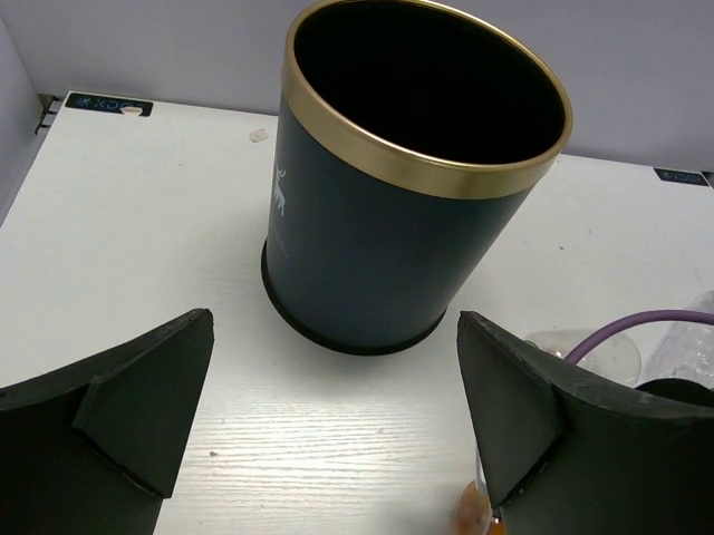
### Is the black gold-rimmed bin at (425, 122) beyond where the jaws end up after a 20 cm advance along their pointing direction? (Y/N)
Y

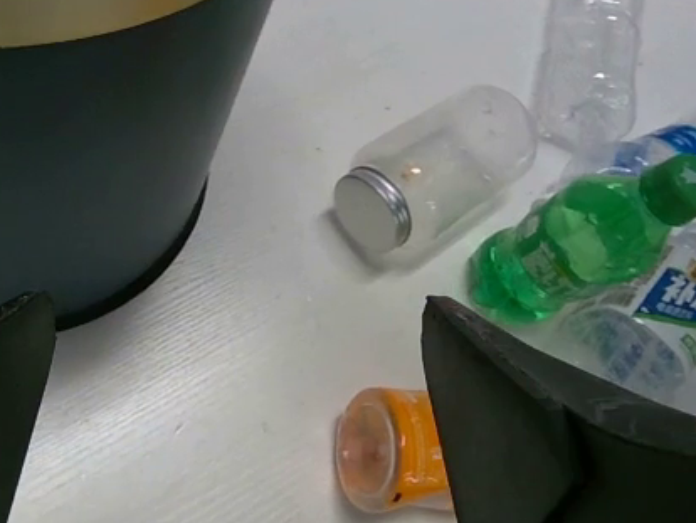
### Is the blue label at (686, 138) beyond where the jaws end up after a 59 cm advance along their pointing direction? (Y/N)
N

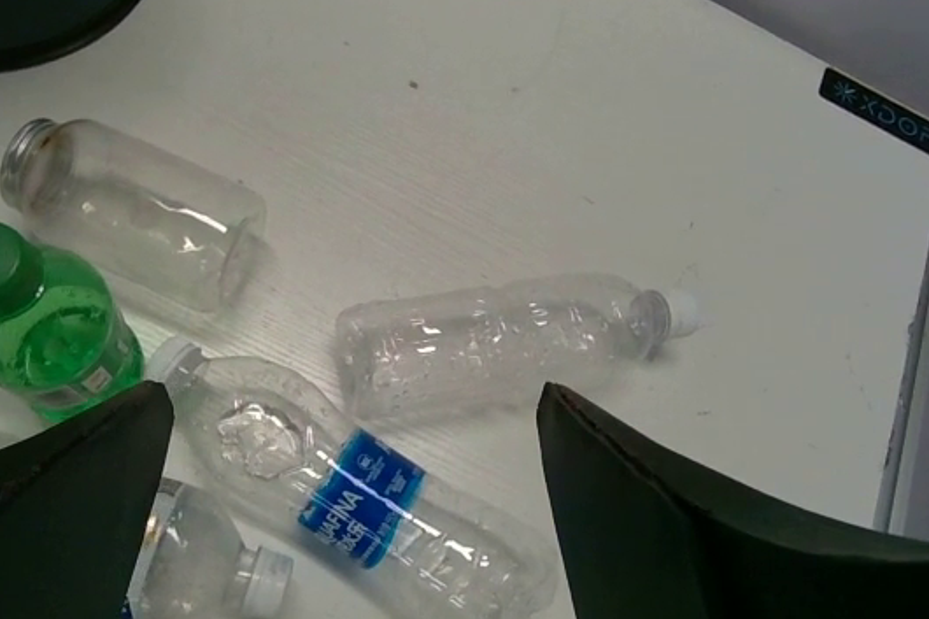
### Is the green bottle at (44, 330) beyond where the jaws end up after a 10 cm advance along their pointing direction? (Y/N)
N

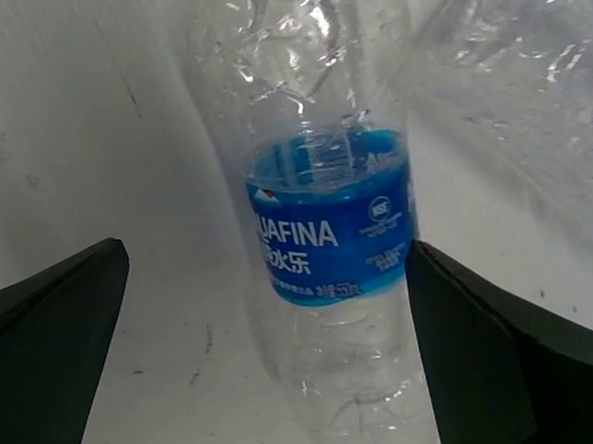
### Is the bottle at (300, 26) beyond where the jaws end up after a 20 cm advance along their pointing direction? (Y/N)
N

